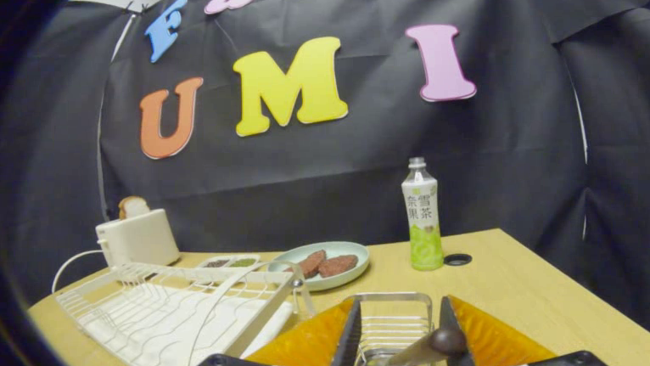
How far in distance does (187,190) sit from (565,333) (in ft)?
3.295

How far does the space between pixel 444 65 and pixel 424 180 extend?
0.490 meters

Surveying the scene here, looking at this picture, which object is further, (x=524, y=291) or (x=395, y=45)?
(x=395, y=45)

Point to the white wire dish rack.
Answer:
(165, 310)

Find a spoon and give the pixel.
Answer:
(411, 353)

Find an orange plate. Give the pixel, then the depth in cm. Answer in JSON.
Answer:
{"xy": [305, 346], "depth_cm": 9.5}

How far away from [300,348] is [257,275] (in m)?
0.267

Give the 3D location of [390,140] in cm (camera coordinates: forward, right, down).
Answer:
(70.1, 17.0, -13.0)

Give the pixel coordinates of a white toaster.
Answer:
(137,236)

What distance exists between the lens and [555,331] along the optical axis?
15.3cm

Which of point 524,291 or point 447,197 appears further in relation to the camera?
point 447,197

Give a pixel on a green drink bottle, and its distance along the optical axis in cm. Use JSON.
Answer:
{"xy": [423, 216], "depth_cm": 39.6}

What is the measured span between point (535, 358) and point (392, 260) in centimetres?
43.8

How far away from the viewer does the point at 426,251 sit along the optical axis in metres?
0.397

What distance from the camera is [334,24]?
2.391ft

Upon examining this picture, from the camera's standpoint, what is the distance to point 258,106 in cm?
78.4

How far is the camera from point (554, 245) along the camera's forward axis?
582 millimetres

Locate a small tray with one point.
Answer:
[228,262]

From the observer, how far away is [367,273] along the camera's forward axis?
17.33 inches

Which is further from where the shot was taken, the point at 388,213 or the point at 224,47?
the point at 224,47

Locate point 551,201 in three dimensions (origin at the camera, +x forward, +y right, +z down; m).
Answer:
(0.582, 0.638, 0.057)

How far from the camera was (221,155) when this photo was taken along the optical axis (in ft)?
2.681

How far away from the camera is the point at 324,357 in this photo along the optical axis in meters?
0.086
